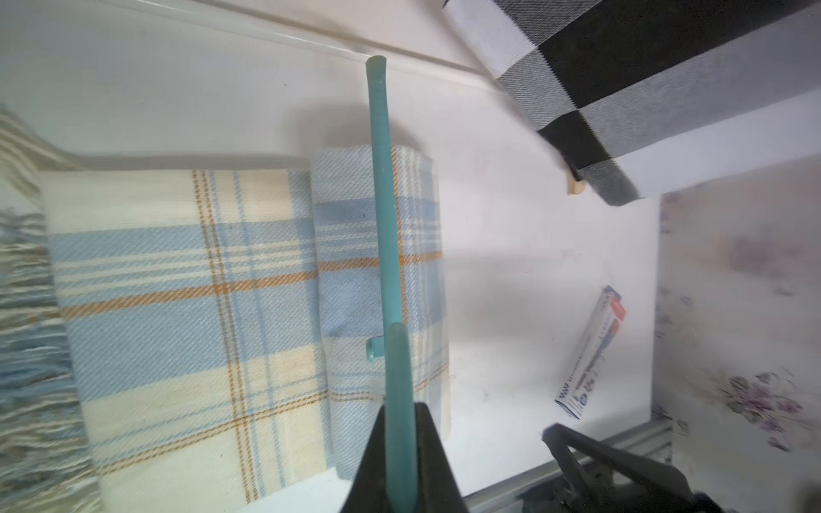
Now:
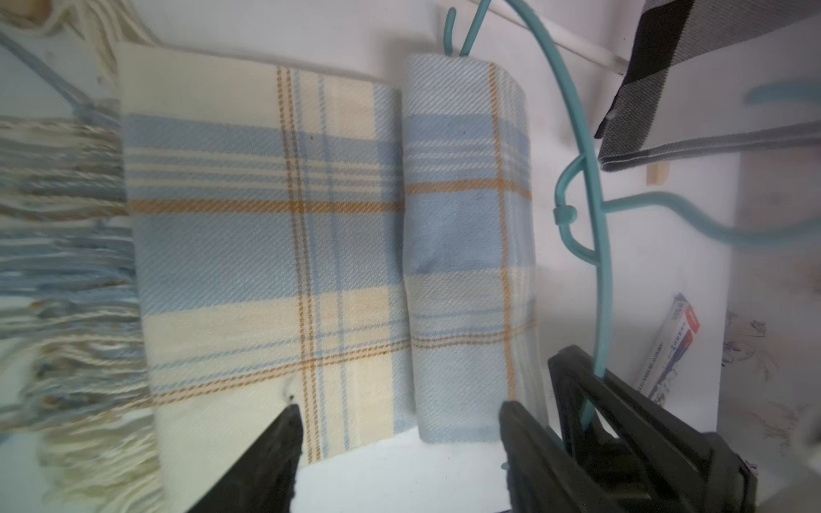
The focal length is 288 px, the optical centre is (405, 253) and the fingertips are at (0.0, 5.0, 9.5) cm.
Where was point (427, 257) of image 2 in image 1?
[338, 323]
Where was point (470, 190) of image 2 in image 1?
[371, 266]
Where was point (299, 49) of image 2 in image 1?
[207, 143]
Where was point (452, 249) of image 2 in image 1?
[358, 317]
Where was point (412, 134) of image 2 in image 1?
[318, 219]
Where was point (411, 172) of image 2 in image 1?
[319, 252]
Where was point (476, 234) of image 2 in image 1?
[378, 306]
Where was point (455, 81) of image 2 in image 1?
[355, 169]
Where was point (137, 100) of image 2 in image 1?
[62, 222]
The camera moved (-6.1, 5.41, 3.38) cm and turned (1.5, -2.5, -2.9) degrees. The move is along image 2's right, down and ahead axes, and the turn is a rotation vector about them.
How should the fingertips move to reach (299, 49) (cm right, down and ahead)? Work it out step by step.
Same point in image 1: (207, 143)
Lens distortion: small
With the camera's turn undone = (207, 143) rotated by (-1.5, 2.5, 2.9) degrees = (232, 145)
Shift in y = 145 − 49 = 96 px
Pixels from centre = 145 − 253 = -108 px
Depth = (focal length × move down − pixels from centre × move ahead) ÷ shift = (288 × 5.41 − (-108) × 3.38) ÷ 96 = (1558.08 − (-365.04)) ÷ 96 = 1923.12 ÷ 96 = 20.0 cm
Right of the camera ≈ -7.4 cm
Down from the camera ≈ -13.3 cm
Offset = (right, down, depth) − fingertips = (-7.4, -13.3, 20.0) − (0.0, 5.0, 9.5) = (-7.4, -18.3, 10.5) cm
Would closing now pinch that exact spot? no
